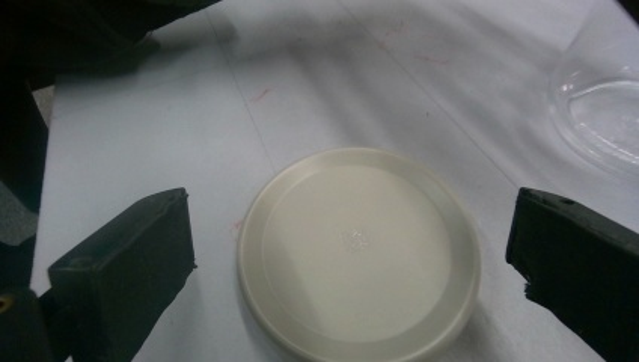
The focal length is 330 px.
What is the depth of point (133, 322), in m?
0.06
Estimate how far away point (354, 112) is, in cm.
17.5
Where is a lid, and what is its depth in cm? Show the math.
Pixel: (357, 252)
Endpoints: (238, 254), (478, 254)
Size in pixels = 478 - 238 = 240 px
Actual size ~ 9.3 cm
Depth = focal length * actual size / size in pixels = 330 * 9.3 / 240 = 12.8 cm
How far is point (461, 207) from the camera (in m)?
0.13
